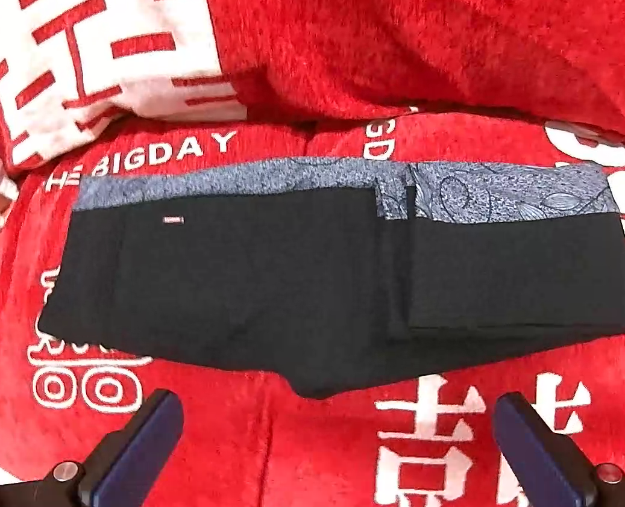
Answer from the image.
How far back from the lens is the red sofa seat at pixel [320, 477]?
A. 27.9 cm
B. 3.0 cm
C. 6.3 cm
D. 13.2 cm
A
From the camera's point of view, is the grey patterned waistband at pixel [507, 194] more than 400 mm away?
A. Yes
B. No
B
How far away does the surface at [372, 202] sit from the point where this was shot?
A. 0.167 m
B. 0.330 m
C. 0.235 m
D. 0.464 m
B
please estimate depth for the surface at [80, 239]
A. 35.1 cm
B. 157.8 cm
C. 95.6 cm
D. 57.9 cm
A
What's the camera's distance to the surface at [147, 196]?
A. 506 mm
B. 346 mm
B
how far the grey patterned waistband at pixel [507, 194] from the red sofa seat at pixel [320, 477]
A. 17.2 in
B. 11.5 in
B
